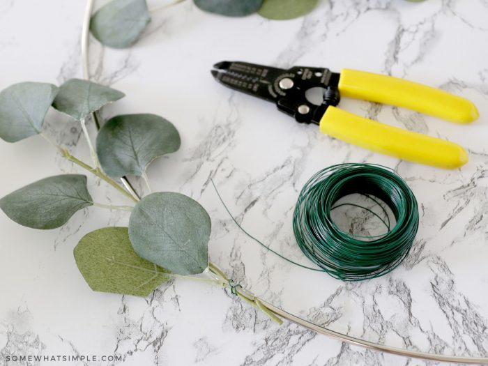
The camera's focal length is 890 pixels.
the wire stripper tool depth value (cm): 53.4
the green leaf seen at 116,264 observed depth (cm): 51.4
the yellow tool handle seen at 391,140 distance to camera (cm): 52.8
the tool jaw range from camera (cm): 55.7
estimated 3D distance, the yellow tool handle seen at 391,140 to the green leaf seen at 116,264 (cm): 17.7
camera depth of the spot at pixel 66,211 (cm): 52.2
